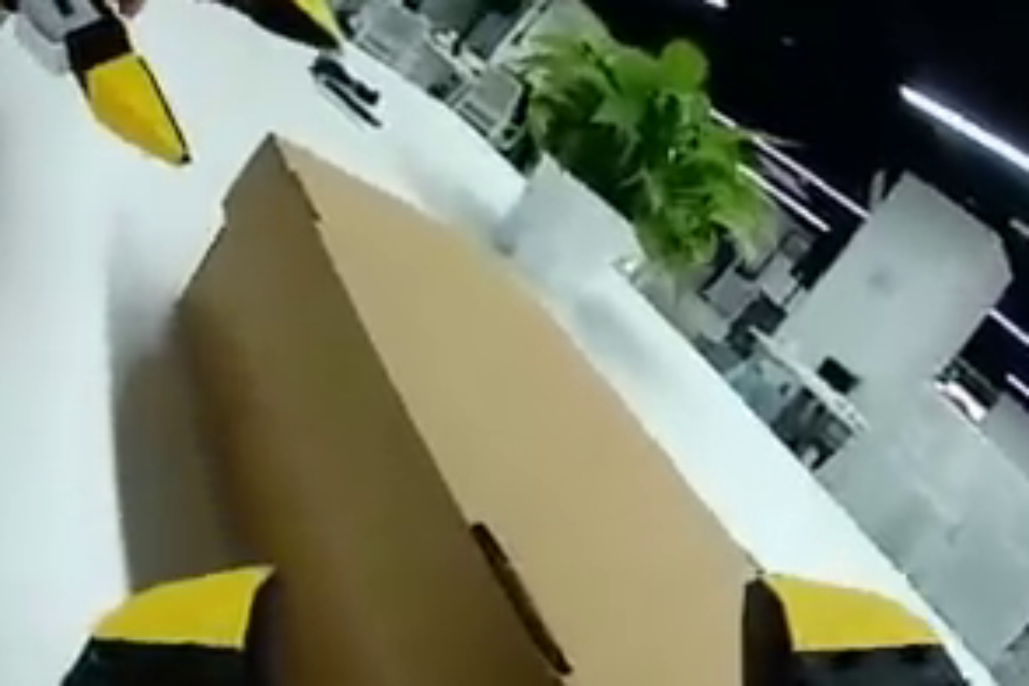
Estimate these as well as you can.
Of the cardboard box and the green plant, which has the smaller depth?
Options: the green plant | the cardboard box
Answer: the cardboard box
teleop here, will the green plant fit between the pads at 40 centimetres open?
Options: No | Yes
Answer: Yes
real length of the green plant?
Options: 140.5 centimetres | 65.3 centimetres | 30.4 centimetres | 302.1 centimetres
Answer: 30.4 centimetres
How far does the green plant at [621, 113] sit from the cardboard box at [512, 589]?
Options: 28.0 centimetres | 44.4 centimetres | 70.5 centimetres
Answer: 70.5 centimetres
